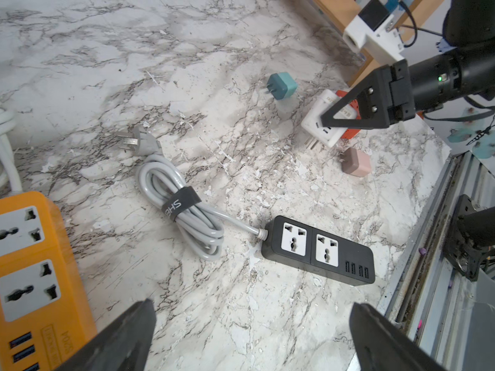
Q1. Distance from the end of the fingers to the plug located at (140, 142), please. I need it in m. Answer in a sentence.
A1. The plug located at (140, 142) is located 0.233 meters from the end effector's fingertips.

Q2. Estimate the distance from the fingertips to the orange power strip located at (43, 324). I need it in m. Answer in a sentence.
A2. The straight-line distance between the gripper tips and the orange power strip located at (43, 324) is 0.185 meters.

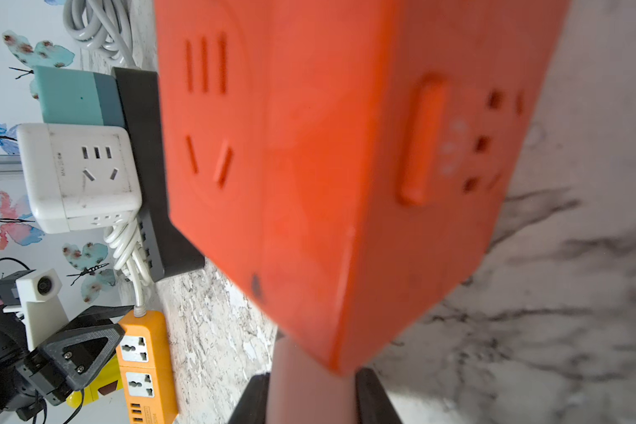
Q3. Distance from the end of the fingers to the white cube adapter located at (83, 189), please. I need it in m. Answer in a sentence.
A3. The white cube adapter located at (83, 189) is located 0.180 meters from the end effector's fingertips.

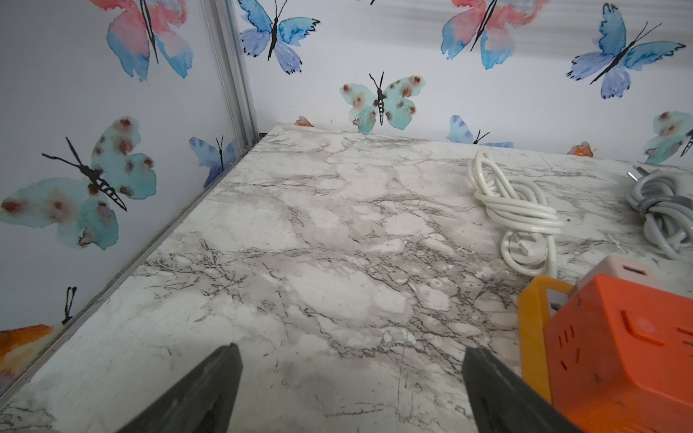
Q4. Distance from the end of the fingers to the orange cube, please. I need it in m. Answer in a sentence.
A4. The orange cube is located 0.129 meters from the end effector's fingertips.

